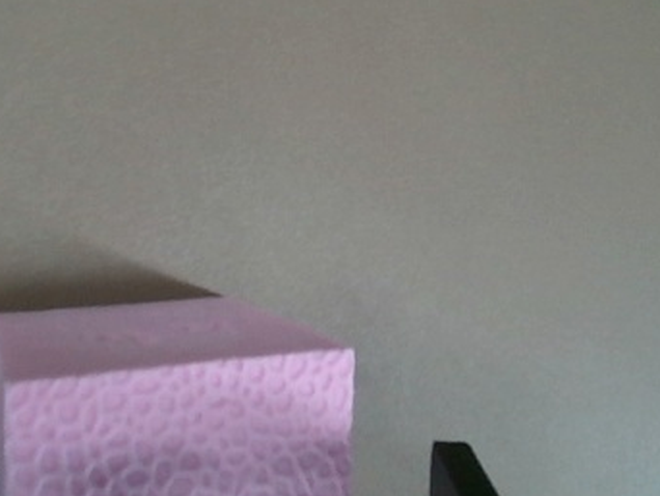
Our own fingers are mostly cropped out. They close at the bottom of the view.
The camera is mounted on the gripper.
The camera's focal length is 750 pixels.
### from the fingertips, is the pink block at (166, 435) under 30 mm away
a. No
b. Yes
a

